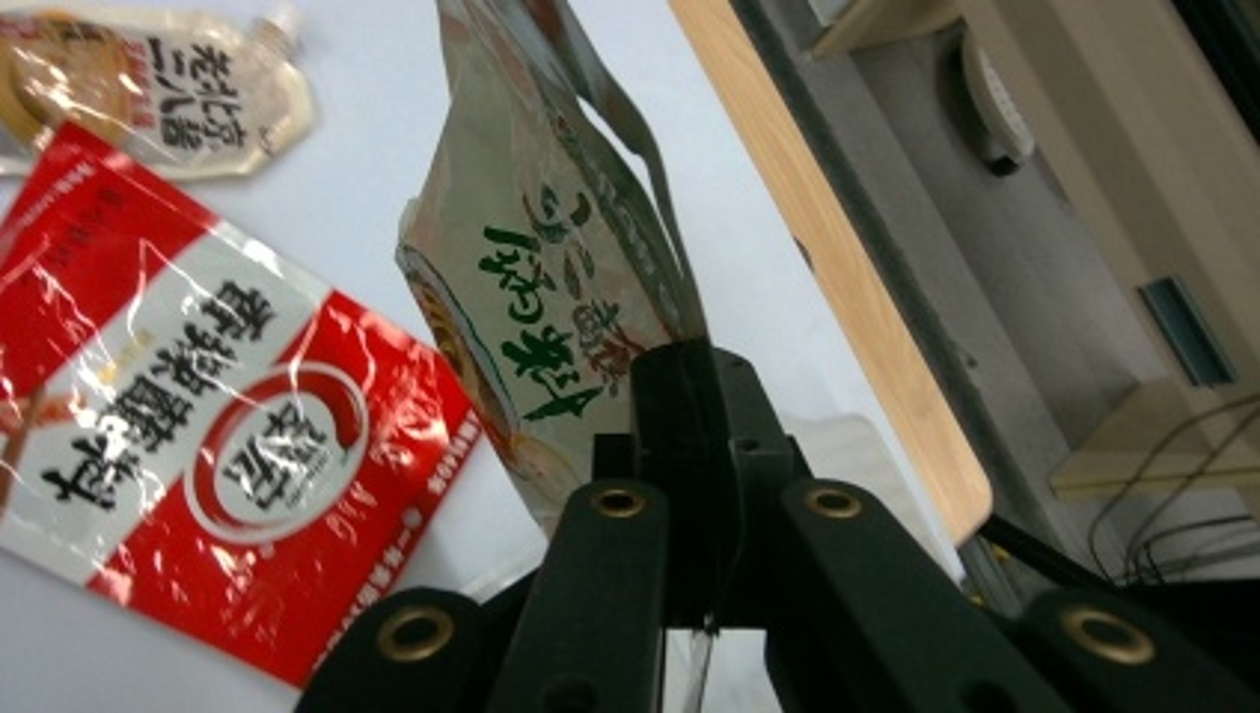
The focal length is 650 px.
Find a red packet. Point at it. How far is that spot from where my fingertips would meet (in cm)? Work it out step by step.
Where the fingertips would meet: at (679, 405), depth ≈ 11.2 cm
Red packet: at (239, 429), depth ≈ 28.4 cm
Ahead = object depth - fingertip depth = 28.4 - 11.2 = 17.2 cm
Right of the fingertips ≈ -18.1 cm
Down from the fingertips ≈ 2.3 cm
Straight-line distance = √(ahead² + right² + down²) = √(17.2² + (-18.1)² + 2.3²) = 25.1 cm
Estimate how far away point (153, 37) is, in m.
0.312
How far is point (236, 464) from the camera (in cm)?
27.9
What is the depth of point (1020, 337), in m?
1.557
